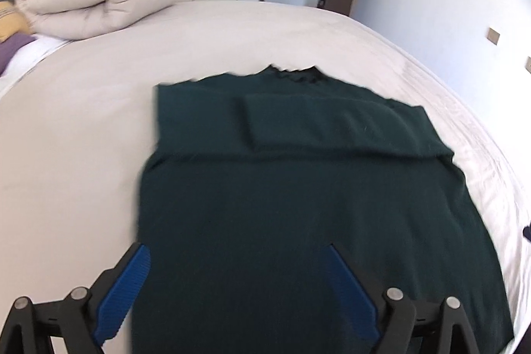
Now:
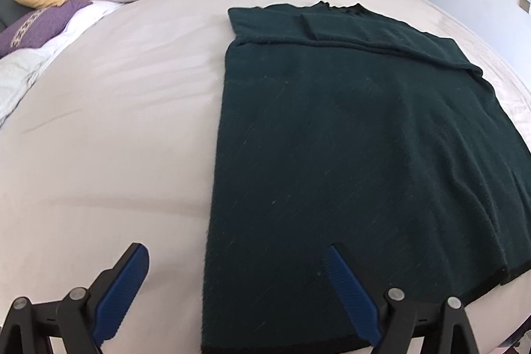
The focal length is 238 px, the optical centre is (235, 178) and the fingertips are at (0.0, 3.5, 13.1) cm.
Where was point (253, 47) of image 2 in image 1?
[172, 172]
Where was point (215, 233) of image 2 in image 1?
out of view
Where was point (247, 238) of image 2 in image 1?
out of view
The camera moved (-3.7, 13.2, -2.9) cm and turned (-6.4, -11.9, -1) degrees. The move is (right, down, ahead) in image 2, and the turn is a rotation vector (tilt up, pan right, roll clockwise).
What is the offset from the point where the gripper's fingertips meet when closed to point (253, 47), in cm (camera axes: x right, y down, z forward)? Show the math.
Same point in image 1: (172, 172)
Lens distortion: too large to triangulate
Estimated depth ≈ 27.1 cm
Right of the camera ≈ 2.4 cm
Down from the camera ≈ -16.7 cm
Offset = (right, down, depth) - fingertips = (2.4, -16.7, 27.1) - (0.0, 3.5, 13.1) = (2.4, -20.2, 14.0) cm
Would the fingertips close on that exact spot? no
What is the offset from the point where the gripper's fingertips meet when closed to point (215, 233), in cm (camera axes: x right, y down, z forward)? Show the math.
Same point in image 1: out of view, so can't triangulate
Estimated depth ≈ 14.7 cm
Right of the camera = (x - centre x) · depth / focal length = (215 - 235) · 14.7 / 238 = -1.2 cm
Down from the camera = (y - centre y) · depth / focal length = (233 - 178) · 14.7 / 238 = 3.4 cm
Offset = (right, down, depth) - fingertips = (-1.2, 3.4, 14.7) - (0.0, 3.5, 13.1) = (-1.2, -0.1, 1.6) cm
Would the fingertips close on that exact spot? no
